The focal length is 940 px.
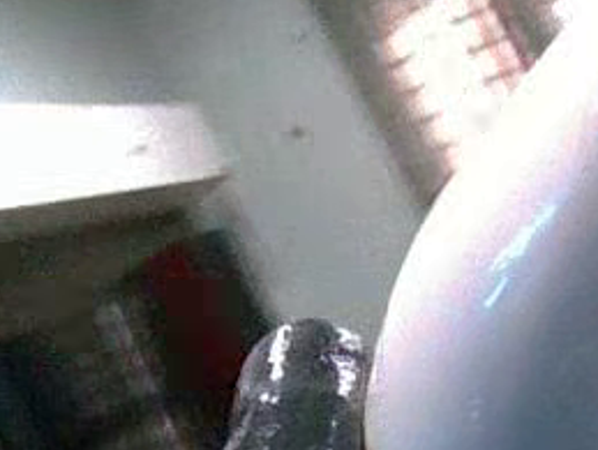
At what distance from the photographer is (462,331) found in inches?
2.54

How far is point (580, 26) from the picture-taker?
0.220ft

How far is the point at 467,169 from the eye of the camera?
0.233ft

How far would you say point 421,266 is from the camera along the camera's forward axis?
71 mm

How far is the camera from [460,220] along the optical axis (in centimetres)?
6.8
